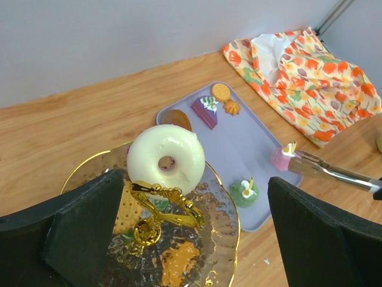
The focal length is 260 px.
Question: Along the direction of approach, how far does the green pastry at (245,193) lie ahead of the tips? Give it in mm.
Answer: About 168 mm.

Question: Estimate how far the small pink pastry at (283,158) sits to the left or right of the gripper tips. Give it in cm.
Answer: Right by 17.2 cm.

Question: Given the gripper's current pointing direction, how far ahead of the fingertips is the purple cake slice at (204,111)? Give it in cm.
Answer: About 33.2 cm.

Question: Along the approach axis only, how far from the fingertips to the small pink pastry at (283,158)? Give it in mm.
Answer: About 233 mm.

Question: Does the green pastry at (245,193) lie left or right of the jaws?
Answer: Right.

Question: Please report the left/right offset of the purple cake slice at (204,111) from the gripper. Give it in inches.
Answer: Right by 0.5 in.

